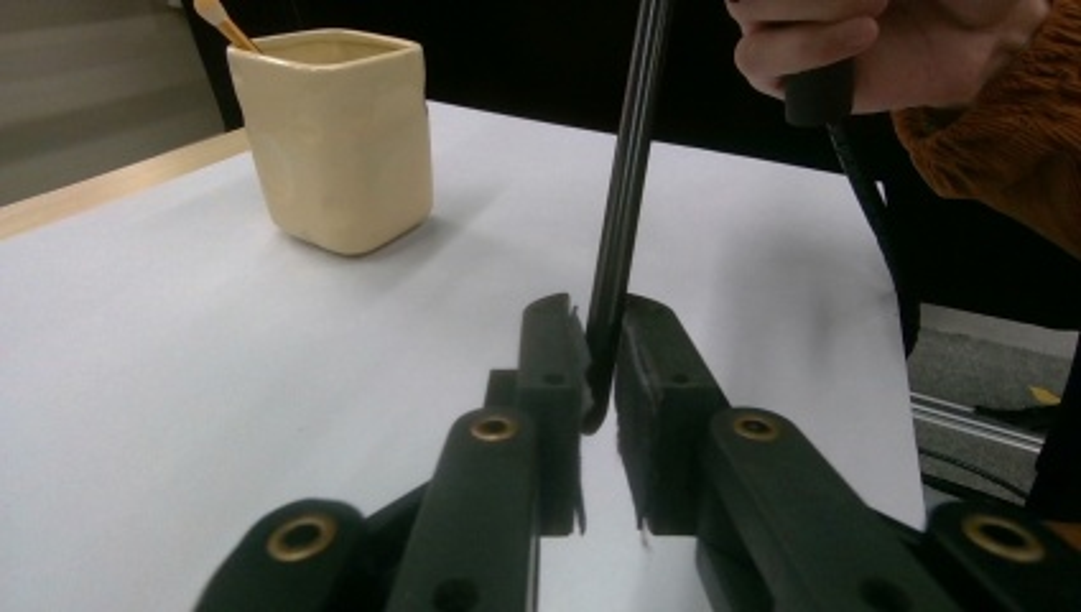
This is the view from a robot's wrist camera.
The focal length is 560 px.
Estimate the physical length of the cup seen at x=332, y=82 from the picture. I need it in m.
0.138

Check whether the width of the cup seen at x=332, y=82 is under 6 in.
Yes

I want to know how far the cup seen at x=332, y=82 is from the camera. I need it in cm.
26.7

